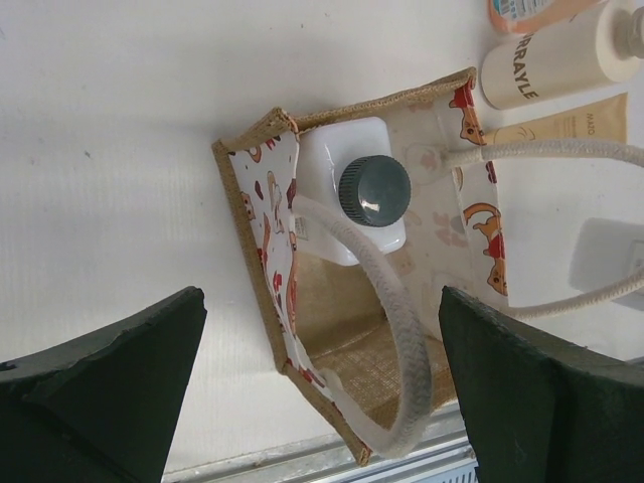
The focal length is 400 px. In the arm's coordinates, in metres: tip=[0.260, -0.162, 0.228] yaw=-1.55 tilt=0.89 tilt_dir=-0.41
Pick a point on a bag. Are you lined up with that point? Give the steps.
Bag: at (354, 334)
Going straight down, the gripper lands at: (214, 246)
Gap right in the picture ≈ 0.136 m
Gap up in the picture ≈ -0.095 m
Picture right, in the arm's axes = (cos(yaw), sin(yaw)) = (cos(-1.55), sin(-1.55)) = (0.021, -1.000)
Picture up, in the arm's axes = (-sin(yaw), cos(yaw)) = (1.000, 0.021)
Move = gap right × picture right + gap up × picture up = 0.136 × (0.021, -1.000) + (-0.095) × (1.000, 0.021) = (-0.092, -0.138) m
Goal = tip + move = (0.260, -0.162) + (-0.092, -0.138) = (0.168, -0.300) m
Distance to move = √((-0.092)² + (-0.138)²) = 0.166 m
Lined up (within 0.02 m)? 0.166 ≥ 0.02, so no
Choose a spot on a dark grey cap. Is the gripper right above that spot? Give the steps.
Dark grey cap: at (374, 188)
Going straight down, the gripper lands at: (214, 246)
Gap right in the picture ≈ 0.042 m
Gap up in the picture ≈ 0.041 m
Picture right, in the arm's axes = (cos(yaw), sin(yaw)) = (cos(-1.55), sin(-1.55)) = (0.021, -1.000)
Picture up, in the arm's axes = (-sin(yaw), cos(yaw)) = (1.000, 0.021)
Move = gap right × picture right + gap up × picture up = 0.042 × (0.021, -1.000) + 0.041 × (1.000, 0.021) = (0.042, -0.041) m
Goal = tip + move = (0.260, -0.162) + (0.042, -0.041) = (0.302, -0.203) m
Distance to move = √(0.042² + (-0.041)²) = 0.059 m
Lined up (within 0.02 m)? 0.059 ≥ 0.02, so no
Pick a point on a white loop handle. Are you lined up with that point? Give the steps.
White loop handle: at (392, 443)
Going straight down, the gripper lands at: (214, 246)
Gap right in the picture ≈ 0.013 m
Gap up in the picture ≈ -0.048 m
Picture right, in the arm's axes = (cos(yaw), sin(yaw)) = (cos(-1.55), sin(-1.55)) = (0.021, -1.000)
Picture up, in the arm's axes = (-sin(yaw), cos(yaw)) = (1.000, 0.021)
Move = gap right × picture right + gap up × picture up = 0.013 × (0.021, -1.000) + (-0.048) × (1.000, 0.021) = (-0.048, -0.014) m
Goal = tip + move = (0.260, -0.162) + (-0.048, -0.014) = (0.212, -0.176) m
Distance to move = √((-0.048)² + (-0.014)²) = 0.050 m
Lined up (within 0.02 m)? 0.050 ≥ 0.02, so no
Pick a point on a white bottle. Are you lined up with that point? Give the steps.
White bottle: at (589, 50)
Going straight down, the gripper lands at: (214, 246)
Gap right in the picture ≈ 0.287 m
Gap up in the picture ≈ 0.165 m
Picture right, in the arm's axes = (cos(yaw), sin(yaw)) = (cos(-1.55), sin(-1.55)) = (0.021, -1.000)
Picture up, in the arm's axes = (-sin(yaw), cos(yaw)) = (1.000, 0.021)
Move = gap right × picture right + gap up × picture up = 0.287 × (0.021, -1.000) + 0.165 × (1.000, 0.021) = (0.171, -0.284) m
Goal = tip + move = (0.260, -0.162) + (0.171, -0.284) = (0.431, -0.446) m
Distance to move = √(0.171² + (-0.284)²) = 0.332 m
Lined up (within 0.02 m)? 0.332 ≥ 0.02, so no
